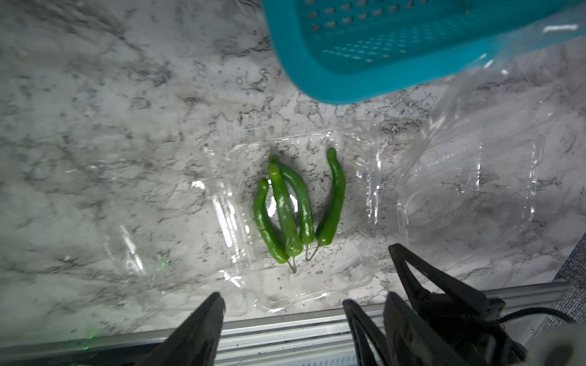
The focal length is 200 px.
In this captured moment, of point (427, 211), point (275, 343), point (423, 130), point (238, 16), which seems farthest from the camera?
point (275, 343)

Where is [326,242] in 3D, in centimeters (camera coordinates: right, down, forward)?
(3.2, 6.0, 23.3)

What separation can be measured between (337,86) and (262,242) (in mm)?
191

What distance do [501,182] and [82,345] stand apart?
57.6 cm

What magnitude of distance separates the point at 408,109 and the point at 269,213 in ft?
0.611

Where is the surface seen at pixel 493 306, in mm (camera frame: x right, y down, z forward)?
(155, 90, 161)

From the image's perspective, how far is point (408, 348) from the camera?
0.242ft

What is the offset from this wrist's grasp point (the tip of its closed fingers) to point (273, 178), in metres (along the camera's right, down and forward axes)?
(-0.025, -0.056, 0.105)

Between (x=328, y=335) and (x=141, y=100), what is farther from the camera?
(x=328, y=335)

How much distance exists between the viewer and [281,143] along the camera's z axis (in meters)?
0.206

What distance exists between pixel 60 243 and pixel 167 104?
16.6cm

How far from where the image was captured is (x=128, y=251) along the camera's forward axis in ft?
0.693

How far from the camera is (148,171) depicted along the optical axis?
0.618 feet

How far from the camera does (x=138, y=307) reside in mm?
238

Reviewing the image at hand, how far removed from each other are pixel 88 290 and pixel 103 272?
2.8 cm

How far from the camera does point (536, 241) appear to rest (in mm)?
378

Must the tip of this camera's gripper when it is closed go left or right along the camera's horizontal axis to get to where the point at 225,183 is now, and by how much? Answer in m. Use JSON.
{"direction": "left", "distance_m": 0.074}

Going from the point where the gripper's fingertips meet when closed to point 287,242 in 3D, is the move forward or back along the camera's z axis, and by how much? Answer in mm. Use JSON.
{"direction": "forward", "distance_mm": 129}

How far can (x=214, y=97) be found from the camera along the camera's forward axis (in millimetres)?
179

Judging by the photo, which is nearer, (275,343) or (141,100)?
(141,100)

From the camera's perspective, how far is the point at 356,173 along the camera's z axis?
23.7cm

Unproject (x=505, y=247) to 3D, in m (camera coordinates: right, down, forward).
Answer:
(0.367, 0.103, 0.362)

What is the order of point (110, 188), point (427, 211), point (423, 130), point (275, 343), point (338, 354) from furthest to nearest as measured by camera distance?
point (338, 354) > point (275, 343) > point (427, 211) > point (423, 130) > point (110, 188)

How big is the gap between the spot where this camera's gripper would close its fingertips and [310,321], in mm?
261

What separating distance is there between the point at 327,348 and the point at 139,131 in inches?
15.65

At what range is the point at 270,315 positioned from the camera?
29.2 centimetres

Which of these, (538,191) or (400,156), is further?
(538,191)
